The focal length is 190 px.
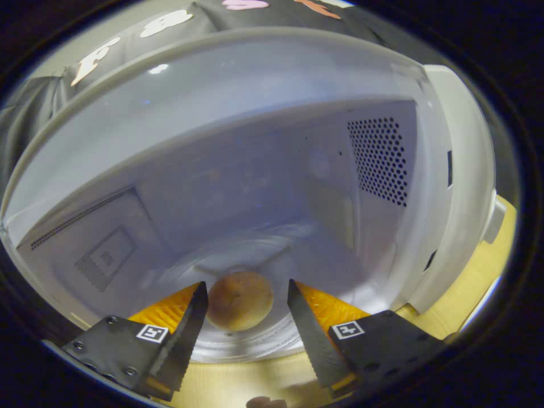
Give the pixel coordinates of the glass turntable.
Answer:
(246, 340)

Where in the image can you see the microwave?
(455, 187)

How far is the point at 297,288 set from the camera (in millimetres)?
127

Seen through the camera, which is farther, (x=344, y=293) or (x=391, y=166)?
(x=344, y=293)

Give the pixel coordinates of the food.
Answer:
(240,300)

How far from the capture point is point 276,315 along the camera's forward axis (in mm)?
146

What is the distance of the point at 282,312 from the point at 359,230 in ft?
0.38

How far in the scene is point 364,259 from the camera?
15.8cm

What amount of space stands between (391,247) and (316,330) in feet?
0.28

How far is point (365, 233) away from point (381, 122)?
0.11m

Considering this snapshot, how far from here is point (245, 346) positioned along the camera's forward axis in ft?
0.38

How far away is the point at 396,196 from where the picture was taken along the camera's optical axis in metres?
0.10

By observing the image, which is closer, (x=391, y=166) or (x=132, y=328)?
(x=132, y=328)

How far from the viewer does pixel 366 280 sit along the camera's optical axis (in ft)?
0.51

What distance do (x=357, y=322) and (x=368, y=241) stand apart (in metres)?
0.09

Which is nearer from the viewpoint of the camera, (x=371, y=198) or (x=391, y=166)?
(x=391, y=166)

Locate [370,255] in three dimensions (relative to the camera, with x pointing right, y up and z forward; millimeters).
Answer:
(93, -52, 145)

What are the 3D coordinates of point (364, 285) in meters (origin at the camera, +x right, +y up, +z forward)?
(0.097, -0.092, 0.152)

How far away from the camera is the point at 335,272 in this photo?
18.2 cm

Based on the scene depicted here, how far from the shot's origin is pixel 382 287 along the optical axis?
13.0cm
